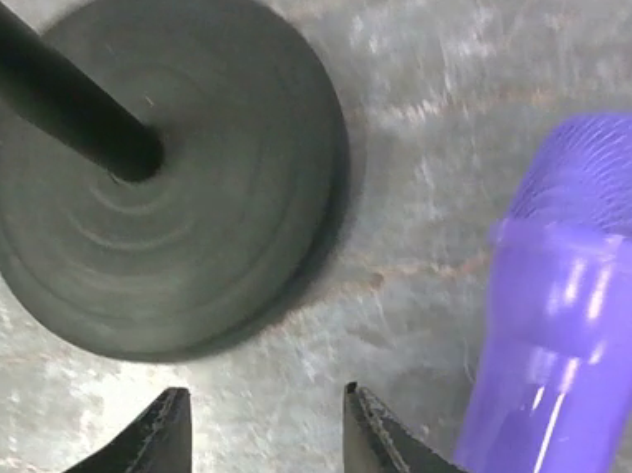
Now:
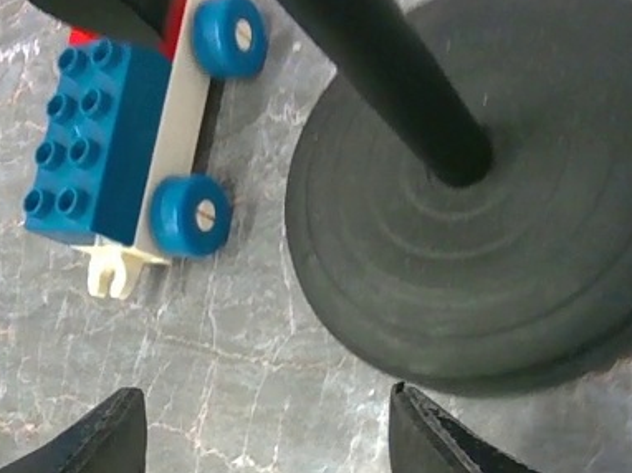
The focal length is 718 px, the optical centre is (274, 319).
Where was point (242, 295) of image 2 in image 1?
out of view
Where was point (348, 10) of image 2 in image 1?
[0, 65]
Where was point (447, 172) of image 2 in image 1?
[125, 172]
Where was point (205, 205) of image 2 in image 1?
out of view
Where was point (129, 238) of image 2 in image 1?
out of view
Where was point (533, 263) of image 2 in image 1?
[210, 244]
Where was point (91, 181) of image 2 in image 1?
out of view
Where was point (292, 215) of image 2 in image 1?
out of view
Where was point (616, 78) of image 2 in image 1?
[254, 78]
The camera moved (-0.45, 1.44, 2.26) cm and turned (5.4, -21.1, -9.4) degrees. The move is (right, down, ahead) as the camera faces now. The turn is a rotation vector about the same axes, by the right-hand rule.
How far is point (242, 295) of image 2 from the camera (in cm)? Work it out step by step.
In image 1: out of view, so can't triangulate
Depth by eye: about 23.4 cm
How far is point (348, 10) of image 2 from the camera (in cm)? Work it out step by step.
In image 1: (0, 65)
Lens distortion: small
Without the rotation = (0, 65) rotated by (-5.4, 21.1, 9.4) degrees = (315, 134)
Disparity in y = 134 - 10 = 124 px
Pixels from centre = 134 - 319 = -185 px
Depth = (focal length * move down - pixels from centre * move ahead) / disparity = (718 * 1.44 - (-185) * 2.26) / 124 = (1033.92 - (-418.1)) / 124 = 1452.02 / 124 = 11.7 cm
